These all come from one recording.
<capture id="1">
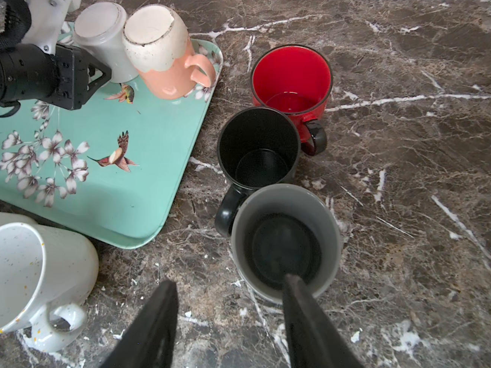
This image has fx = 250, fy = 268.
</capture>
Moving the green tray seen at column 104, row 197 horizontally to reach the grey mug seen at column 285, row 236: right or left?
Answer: Right.
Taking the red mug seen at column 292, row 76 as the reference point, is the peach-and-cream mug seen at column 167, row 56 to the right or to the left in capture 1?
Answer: Left.
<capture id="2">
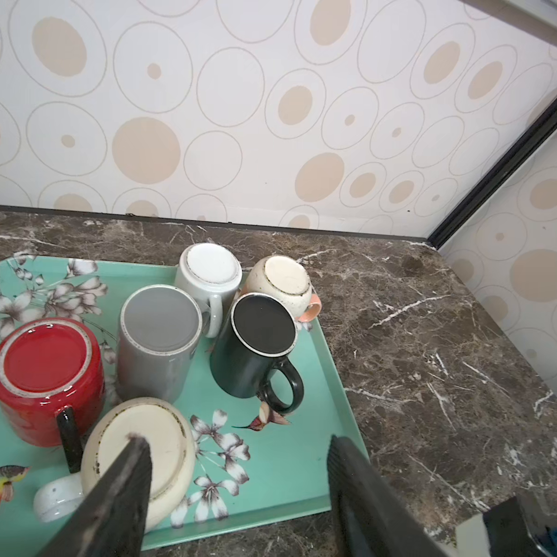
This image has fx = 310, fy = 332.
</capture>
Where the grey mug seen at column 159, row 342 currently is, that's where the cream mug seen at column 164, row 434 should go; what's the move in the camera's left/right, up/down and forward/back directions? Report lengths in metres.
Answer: Left 0.010 meters, up 0.064 meters and forward 0.026 meters.
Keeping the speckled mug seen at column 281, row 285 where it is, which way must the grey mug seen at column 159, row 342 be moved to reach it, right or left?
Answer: Right.
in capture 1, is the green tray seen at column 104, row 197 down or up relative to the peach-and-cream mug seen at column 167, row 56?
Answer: Down.
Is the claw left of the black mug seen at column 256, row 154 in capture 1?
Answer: Yes.
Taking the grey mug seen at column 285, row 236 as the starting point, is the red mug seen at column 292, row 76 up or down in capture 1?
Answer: Up.
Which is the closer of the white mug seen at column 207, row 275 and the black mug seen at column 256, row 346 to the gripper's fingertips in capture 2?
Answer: The black mug.
